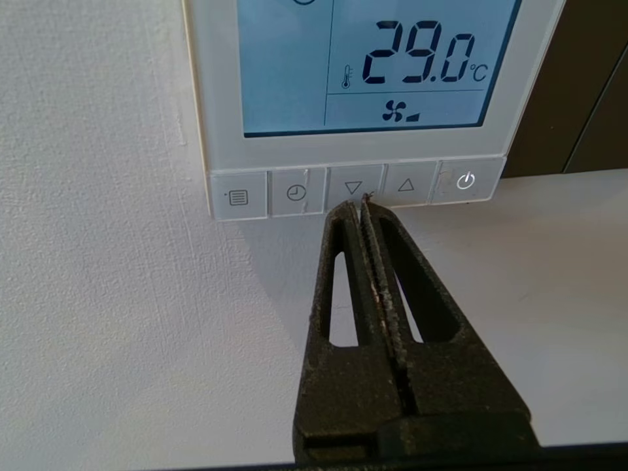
The camera is separated from the down-arrow button at column 353, row 187 by 11.9 centimetres.
The distance from the camera to the white wall control panel at column 363, row 147 is 11.4 centimetres.
From the look of it, the dark brown plate at column 611, row 86 is 12.5 centimetres from the camera.
Relative to the camera, the pale blue screen at column 284, row 65 sits at a depth of 9.6 centimetres.
Seen from the camera, the surface at column 22, row 297 lies at a depth of 13.7 centimetres.
From the dark brown plate at column 611, row 86 to the pale blue screen at column 284, row 65 it is 9.8 centimetres.
The distance from the camera to the surface at column 148, row 60 is 10.4 centimetres.
